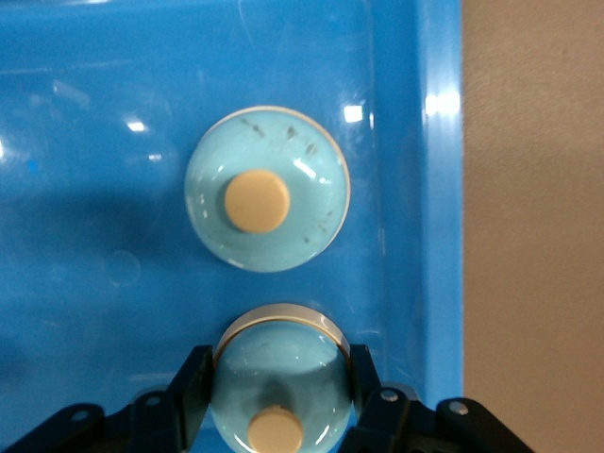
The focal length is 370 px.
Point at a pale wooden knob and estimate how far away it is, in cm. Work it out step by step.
Position in the image: (257, 197)
Opposite edges: (225, 201), (289, 201)
Size in the image = 289 - 225 = 64 px
Actual size ≈ 1.9 cm
Depth = focal length * actual size / size in the image = 370 * 1.9 / 64 = 11.0 cm
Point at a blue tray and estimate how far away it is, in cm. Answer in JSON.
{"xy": [114, 87], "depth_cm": 14.4}
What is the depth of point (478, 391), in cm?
17.4
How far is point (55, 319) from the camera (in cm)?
16.3
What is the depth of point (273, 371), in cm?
13.2
